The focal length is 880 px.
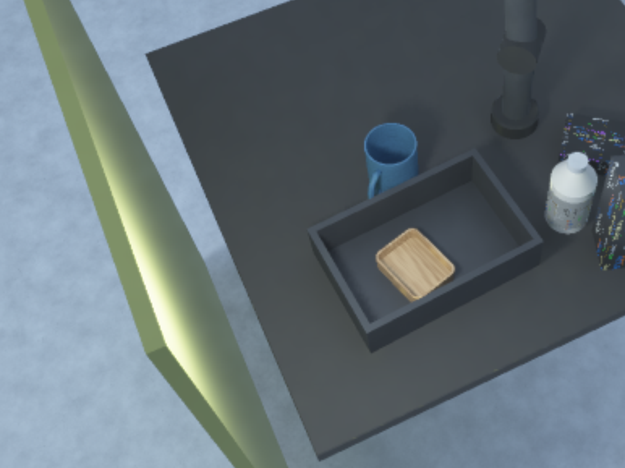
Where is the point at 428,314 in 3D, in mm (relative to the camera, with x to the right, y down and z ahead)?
(173, 121, 1310)

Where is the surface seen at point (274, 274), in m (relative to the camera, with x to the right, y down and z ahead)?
(-0.059, 0.064, 1.416)

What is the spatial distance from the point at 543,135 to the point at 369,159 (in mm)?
326

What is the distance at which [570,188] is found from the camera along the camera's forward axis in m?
1.283

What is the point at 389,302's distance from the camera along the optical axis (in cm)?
135.9

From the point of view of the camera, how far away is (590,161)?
139.9cm

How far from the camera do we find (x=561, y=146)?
4.654 feet

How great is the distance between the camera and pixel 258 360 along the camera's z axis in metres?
2.191

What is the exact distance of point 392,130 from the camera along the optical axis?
4.643ft

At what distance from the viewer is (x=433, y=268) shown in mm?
1375

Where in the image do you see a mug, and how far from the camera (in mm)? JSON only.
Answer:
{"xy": [389, 151], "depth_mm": 1465}

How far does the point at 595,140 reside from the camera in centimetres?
141.5

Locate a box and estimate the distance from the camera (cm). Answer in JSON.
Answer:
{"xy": [612, 141], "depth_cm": 140.9}
